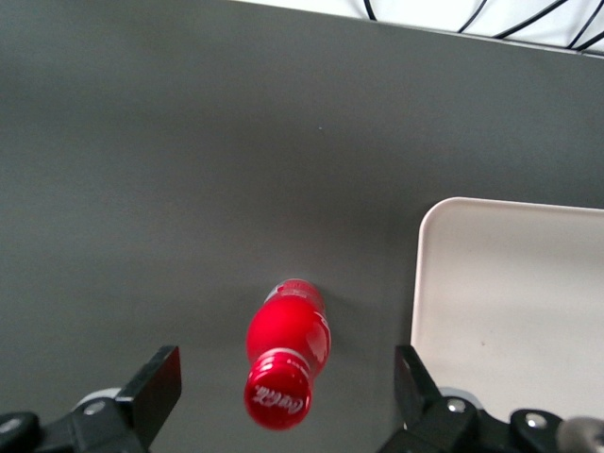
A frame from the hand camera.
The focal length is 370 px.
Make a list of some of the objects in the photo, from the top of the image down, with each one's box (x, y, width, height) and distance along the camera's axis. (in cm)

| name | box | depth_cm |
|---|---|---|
| white plastic tray | [411, 198, 193, 223] | 33.1 |
| red bottle | [244, 279, 86, 150] | 17.4 |

